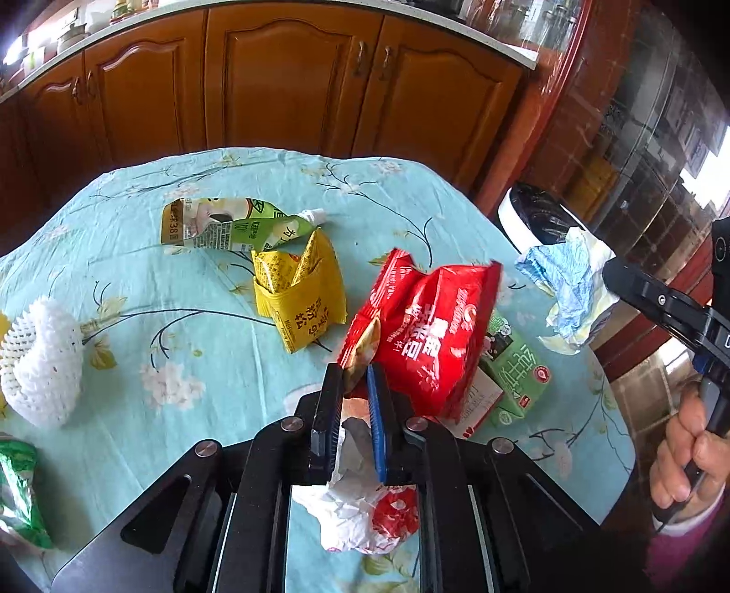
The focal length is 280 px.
Work out how far the torn yellow sachet at pixel <300, 300> is from the camera's viewpoint. Answer in a sentence.

From where the picture was taken, the torn yellow sachet at pixel <300, 300> is about 15.5 cm away.

Can you tell me which is farther away, the flattened green-and-white drink pouch at pixel <214, 224> or the crumpled blue-and-white paper wad at pixel <570, 287>? Answer in a sentence.

Between the flattened green-and-white drink pouch at pixel <214, 224> and the crumpled blue-and-white paper wad at pixel <570, 287>, the more distant from the lens is the flattened green-and-white drink pouch.

How far away does the green-and-white milk carton at pixel <515, 378> sit from the point where this was shot? Answer in a sentence.

From the viewpoint of this photo, the green-and-white milk carton at pixel <515, 378> is 15.4 cm away.

